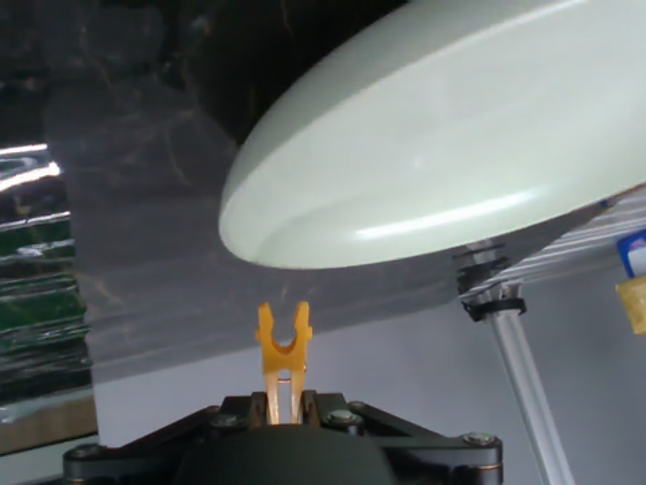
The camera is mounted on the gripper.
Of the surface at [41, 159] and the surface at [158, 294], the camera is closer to the surface at [41, 159].
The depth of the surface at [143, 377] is 82.8 centimeters.
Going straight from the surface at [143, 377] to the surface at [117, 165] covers 68.8 centimeters.
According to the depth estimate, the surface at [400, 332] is 92.5 centimeters from the camera.
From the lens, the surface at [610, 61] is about 21.3 centimeters away.
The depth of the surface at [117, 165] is 19.8 centimeters.
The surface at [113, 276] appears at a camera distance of 31.6 centimeters.
